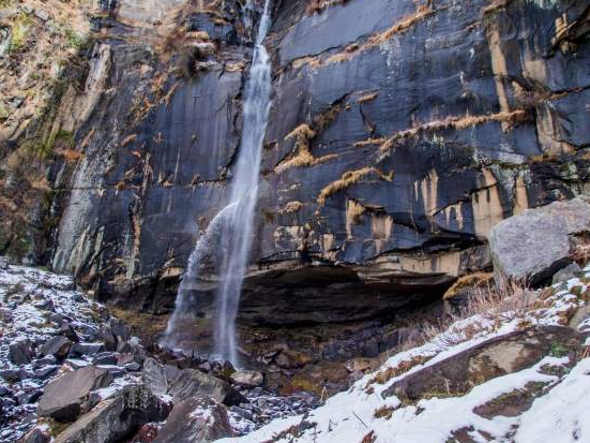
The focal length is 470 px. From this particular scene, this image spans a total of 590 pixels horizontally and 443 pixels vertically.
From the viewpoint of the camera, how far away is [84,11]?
73.1ft

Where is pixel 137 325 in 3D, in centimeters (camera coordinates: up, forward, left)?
(-361, 1646, 545)

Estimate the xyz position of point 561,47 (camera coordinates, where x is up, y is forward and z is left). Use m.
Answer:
(4.25, 11.35, -6.53)

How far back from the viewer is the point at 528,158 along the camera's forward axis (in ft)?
36.9

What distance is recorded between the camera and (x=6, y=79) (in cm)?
1995

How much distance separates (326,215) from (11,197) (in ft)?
43.1

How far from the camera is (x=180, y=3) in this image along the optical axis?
22799 millimetres

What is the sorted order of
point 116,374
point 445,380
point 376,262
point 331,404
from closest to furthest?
point 445,380
point 331,404
point 116,374
point 376,262

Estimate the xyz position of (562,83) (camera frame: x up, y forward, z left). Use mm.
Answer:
(3347, 11228, -6492)

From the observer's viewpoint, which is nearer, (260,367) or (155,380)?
(155,380)

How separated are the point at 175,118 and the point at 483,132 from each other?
448 inches

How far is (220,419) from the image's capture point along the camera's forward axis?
23.8 feet

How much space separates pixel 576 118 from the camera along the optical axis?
10.9m

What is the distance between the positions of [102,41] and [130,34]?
1.25 metres

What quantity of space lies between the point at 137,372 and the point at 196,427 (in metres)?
4.35

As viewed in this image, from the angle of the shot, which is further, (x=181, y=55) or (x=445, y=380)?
(x=181, y=55)

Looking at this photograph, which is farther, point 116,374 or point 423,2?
point 423,2

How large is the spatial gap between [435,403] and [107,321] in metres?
13.5

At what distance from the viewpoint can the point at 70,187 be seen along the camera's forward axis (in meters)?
19.2

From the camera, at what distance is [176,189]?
1699 centimetres

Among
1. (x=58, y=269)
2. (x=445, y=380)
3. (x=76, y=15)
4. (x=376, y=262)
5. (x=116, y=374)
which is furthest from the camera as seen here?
(x=76, y=15)

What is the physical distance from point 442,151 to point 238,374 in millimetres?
8015

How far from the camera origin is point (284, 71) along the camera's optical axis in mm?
16908
